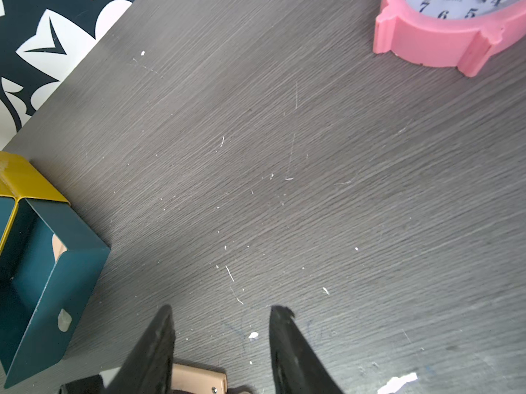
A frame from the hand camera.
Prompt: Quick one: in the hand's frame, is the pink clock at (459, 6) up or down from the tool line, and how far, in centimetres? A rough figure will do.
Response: The up/down move of the end effector in its own frame that lines it up with the pink clock at (459, 6) is 11 cm up.

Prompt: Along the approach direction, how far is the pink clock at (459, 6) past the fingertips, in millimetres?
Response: To be level with the pink clock at (459, 6), the gripper must still advance 134 mm.

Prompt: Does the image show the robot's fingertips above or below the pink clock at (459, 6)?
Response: In the image, the robot's fingertips are below the pink clock at (459, 6).

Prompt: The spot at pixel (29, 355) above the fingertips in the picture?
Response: No.

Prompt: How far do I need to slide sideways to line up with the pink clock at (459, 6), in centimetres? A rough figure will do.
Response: The TCP must translate sideways to align with the pink clock at (459, 6), by 15 cm to the right.

